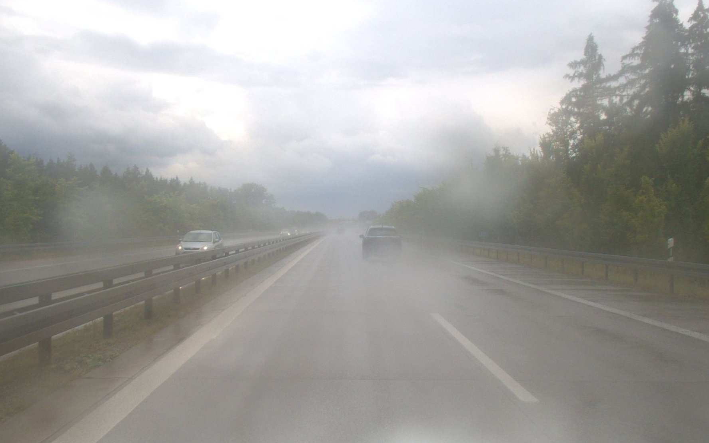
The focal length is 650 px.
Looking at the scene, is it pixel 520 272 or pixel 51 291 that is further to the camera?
pixel 520 272

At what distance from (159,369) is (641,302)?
1367 cm

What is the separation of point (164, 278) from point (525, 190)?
33.7 meters

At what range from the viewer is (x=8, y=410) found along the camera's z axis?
5.33m

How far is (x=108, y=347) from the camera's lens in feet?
27.5

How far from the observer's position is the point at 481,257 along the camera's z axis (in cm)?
4163

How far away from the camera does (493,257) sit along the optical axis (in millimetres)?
41630

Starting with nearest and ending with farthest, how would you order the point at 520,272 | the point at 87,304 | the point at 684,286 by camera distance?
the point at 87,304 < the point at 684,286 < the point at 520,272

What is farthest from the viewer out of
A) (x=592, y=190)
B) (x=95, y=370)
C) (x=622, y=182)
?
(x=592, y=190)

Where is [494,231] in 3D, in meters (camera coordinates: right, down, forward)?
(9.05, 0.59, 41.51)

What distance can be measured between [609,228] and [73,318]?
82.5 ft

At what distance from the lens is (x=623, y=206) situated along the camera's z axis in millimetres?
27232

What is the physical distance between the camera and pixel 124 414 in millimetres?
5410

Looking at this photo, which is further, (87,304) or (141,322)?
(141,322)

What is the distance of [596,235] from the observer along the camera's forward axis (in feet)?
98.3

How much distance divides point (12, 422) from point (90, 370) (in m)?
1.73

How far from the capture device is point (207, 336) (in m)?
9.05

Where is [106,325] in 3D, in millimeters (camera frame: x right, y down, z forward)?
(-3714, 1485, 9672)

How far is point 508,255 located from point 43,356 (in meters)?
36.5

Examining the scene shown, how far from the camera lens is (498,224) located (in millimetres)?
41449

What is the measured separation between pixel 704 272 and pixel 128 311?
45.4ft

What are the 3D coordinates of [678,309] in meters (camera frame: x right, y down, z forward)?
(8.22, 2.12, 16.36)

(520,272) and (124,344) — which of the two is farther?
(520,272)
